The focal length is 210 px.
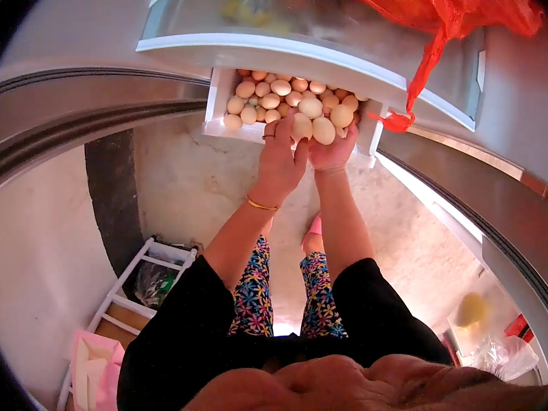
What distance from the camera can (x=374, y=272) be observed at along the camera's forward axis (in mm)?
308

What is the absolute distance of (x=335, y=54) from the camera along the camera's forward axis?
14.1cm

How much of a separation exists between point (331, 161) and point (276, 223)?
1.974ft

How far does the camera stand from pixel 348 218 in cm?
35.3

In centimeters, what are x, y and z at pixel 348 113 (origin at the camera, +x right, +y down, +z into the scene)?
(18.9, -23.9, 48.2)

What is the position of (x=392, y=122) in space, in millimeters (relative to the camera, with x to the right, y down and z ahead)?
(148, -105, 221)

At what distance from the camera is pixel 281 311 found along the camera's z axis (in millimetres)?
1178

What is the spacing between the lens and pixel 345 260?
34.0 cm

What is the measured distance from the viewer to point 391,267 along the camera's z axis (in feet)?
3.339

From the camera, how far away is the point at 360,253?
0.334 m

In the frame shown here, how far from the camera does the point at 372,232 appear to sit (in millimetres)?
902

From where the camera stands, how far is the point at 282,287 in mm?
1092

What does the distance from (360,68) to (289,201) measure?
757mm

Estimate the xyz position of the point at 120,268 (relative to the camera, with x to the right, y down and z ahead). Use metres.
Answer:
(-0.672, 0.269, 0.710)
